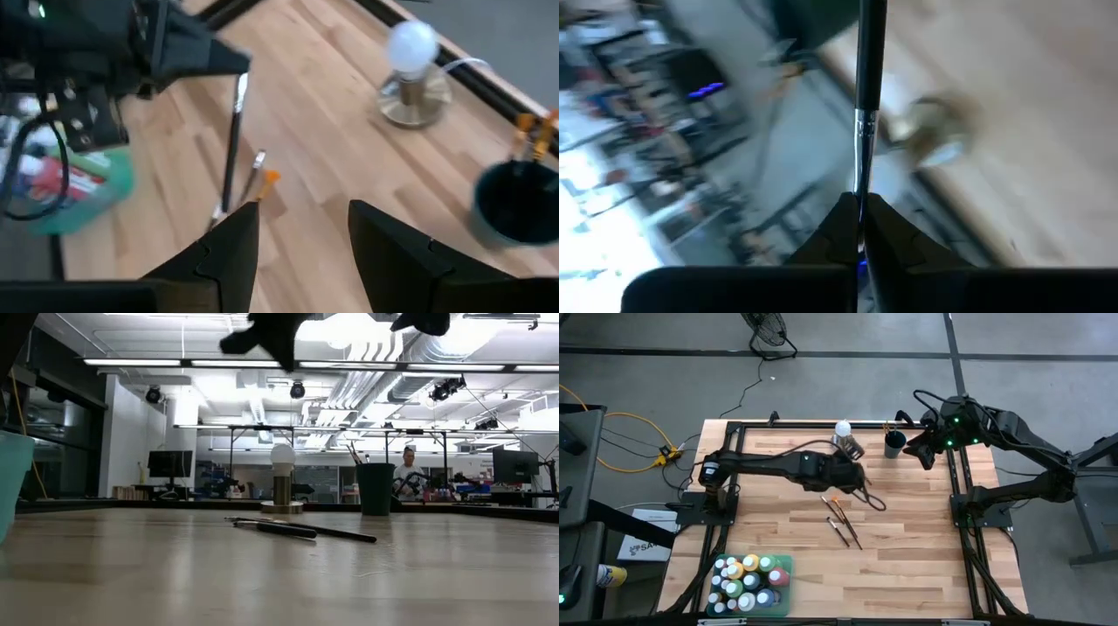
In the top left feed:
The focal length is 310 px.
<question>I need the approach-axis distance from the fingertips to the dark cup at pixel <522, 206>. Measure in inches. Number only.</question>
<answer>7.0</answer>
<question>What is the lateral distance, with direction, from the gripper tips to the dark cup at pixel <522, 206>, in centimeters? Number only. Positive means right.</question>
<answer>23.3</answer>
